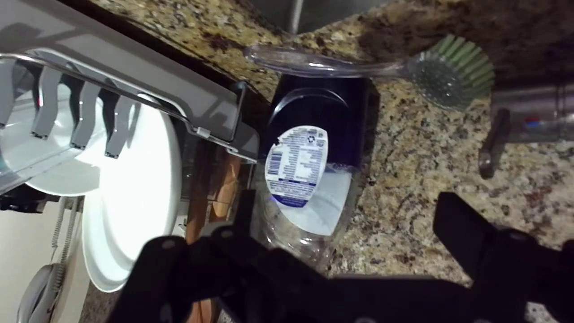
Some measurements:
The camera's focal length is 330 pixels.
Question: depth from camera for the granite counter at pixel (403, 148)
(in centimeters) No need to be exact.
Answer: 36 centimeters

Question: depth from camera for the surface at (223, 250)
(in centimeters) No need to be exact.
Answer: 11 centimeters

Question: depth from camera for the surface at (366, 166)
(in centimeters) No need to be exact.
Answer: 38 centimeters

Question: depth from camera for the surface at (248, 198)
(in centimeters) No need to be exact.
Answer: 14 centimeters

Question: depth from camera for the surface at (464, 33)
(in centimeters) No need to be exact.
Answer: 27 centimeters

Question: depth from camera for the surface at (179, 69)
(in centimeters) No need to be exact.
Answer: 35 centimeters

